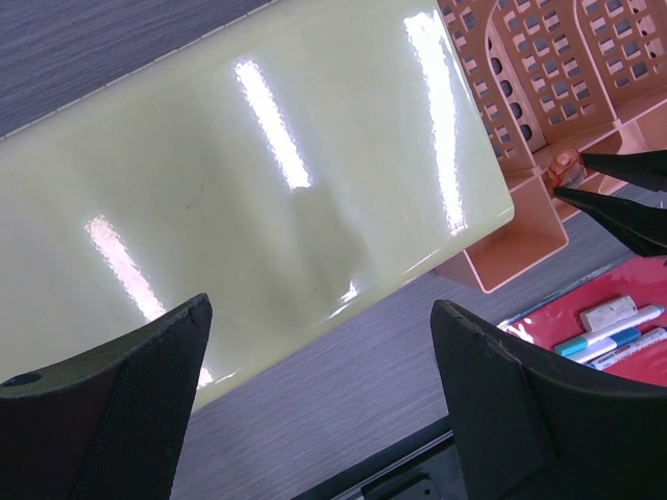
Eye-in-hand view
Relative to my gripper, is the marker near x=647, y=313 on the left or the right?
Right

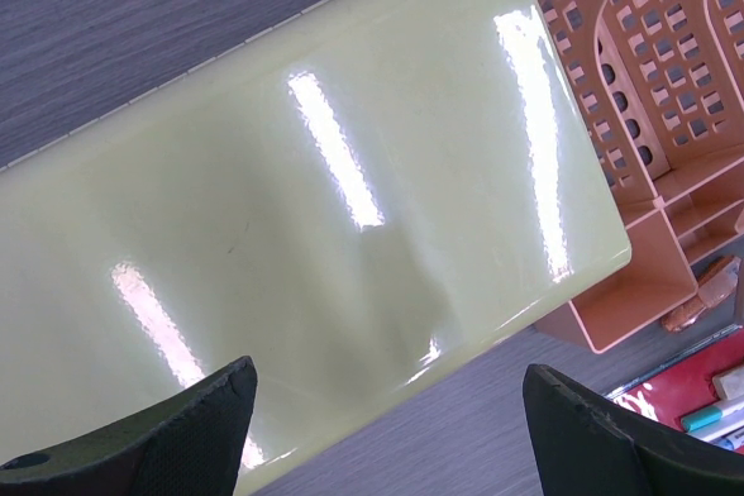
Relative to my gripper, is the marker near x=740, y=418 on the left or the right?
Right

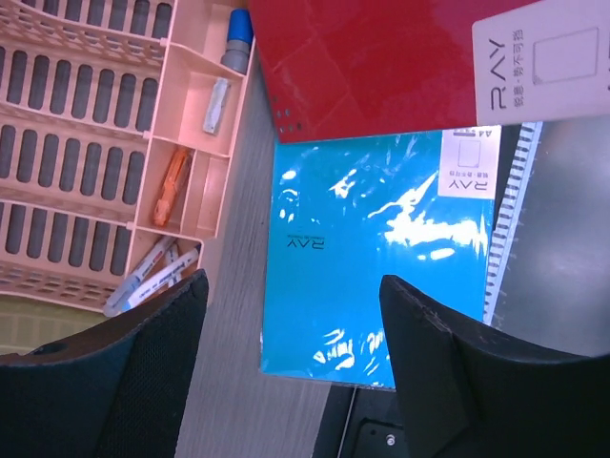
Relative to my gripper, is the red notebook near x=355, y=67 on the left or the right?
Right

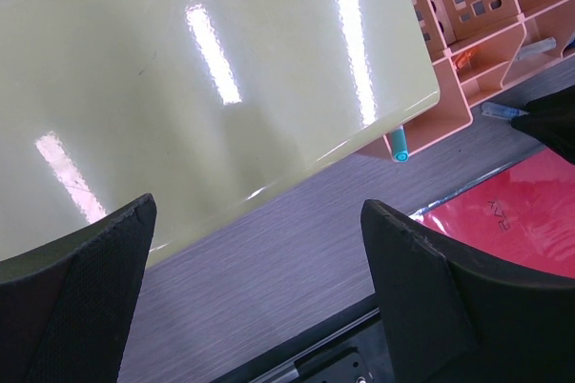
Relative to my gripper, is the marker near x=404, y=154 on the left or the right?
Right

